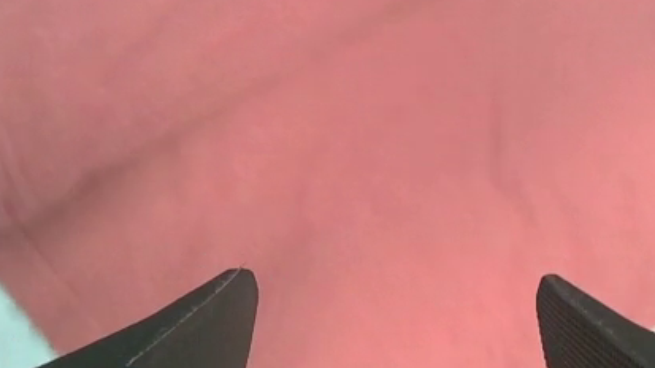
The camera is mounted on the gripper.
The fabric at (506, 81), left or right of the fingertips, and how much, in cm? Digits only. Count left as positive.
-5.8
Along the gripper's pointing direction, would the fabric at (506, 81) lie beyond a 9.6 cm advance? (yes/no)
yes
